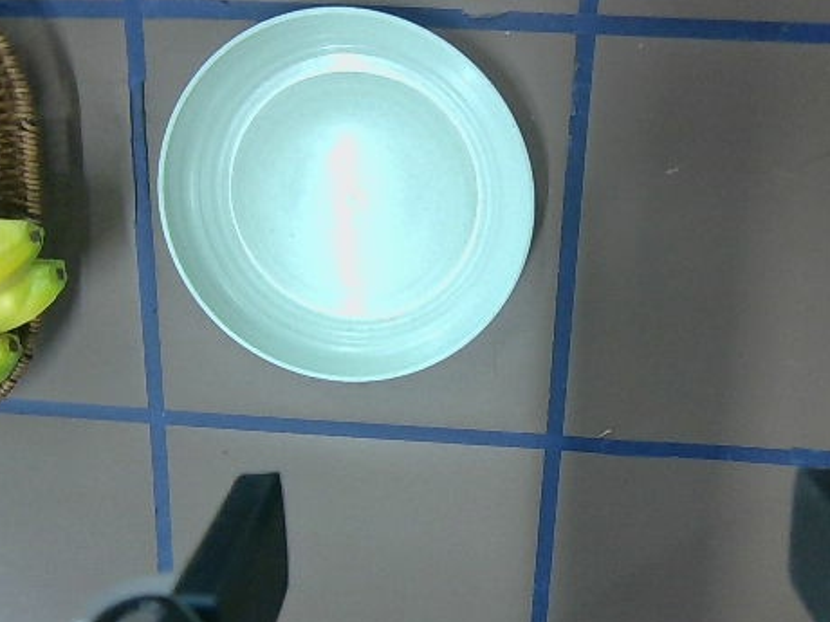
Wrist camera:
Seen from the wrist camera, the pale green plate at (347, 186) sits off the gripper axis vertically, at twenty-nine millimetres up.
The fingertips would come level with the pale green plate at (347, 186) after a forward move of three hundred six millimetres.
For alignment with the pale green plate at (347, 186), the direction of travel is left.
